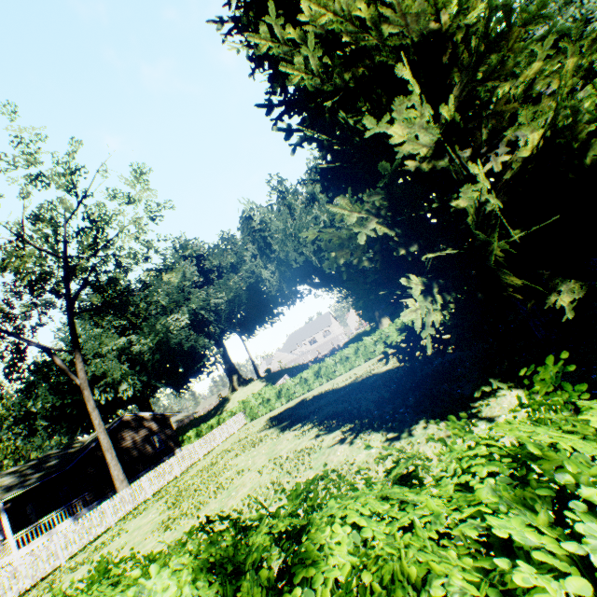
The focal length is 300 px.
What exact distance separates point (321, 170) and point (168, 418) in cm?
3385

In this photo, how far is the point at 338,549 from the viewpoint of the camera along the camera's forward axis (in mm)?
1360

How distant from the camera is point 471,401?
286 inches

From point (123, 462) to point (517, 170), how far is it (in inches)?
1354

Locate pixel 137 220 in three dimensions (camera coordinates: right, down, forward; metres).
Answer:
(-11.13, -5.39, 20.64)

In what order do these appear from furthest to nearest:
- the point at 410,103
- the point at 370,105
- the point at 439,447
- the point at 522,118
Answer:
the point at 370,105 → the point at 439,447 → the point at 410,103 → the point at 522,118

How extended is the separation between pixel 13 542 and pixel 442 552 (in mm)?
30092

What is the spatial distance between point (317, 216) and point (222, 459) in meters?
25.5

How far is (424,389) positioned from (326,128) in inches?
358

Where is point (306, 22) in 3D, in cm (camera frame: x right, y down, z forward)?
(24, -846, 916)

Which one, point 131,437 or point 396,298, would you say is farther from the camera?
point 131,437

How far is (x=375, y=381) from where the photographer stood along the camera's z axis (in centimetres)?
1575

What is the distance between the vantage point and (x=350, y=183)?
900 centimetres

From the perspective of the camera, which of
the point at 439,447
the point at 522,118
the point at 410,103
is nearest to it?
the point at 522,118

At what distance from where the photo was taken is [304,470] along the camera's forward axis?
883 cm

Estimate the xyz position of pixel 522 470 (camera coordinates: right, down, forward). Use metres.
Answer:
(1.04, 0.80, 1.38)

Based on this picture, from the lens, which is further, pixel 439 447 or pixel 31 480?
pixel 31 480

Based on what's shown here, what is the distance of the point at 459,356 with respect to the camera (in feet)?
38.7

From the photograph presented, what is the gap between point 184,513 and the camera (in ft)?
36.9

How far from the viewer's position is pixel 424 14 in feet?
20.6

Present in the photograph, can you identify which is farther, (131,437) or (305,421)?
(131,437)

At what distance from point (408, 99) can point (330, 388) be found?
65.6ft

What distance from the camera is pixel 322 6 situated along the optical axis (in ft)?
21.2
